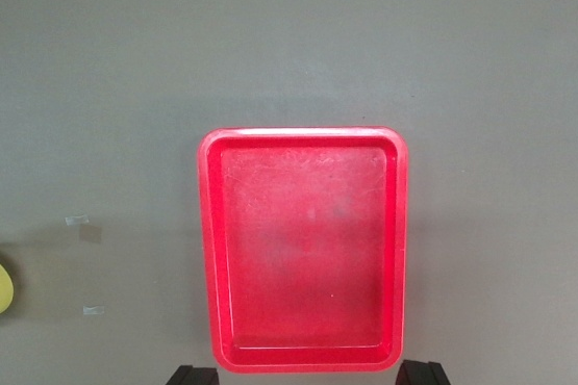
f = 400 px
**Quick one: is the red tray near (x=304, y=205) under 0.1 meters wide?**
no

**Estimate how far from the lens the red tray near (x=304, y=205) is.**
544 millimeters

